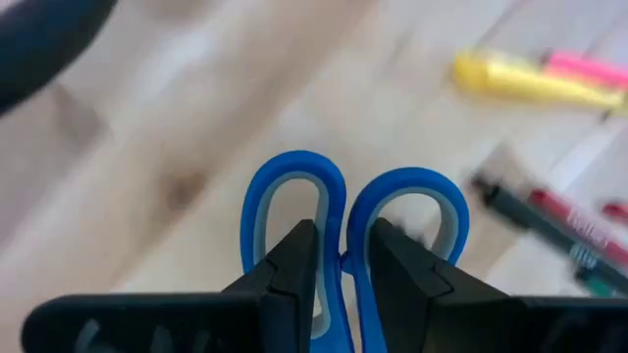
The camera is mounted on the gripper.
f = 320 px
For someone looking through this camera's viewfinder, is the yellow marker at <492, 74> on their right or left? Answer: Right
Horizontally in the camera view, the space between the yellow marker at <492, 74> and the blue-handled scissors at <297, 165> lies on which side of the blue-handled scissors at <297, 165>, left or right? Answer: Right
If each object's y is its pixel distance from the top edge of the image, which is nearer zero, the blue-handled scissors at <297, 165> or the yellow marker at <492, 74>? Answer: The yellow marker
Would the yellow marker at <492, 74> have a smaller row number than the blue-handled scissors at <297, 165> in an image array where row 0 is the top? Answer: Yes
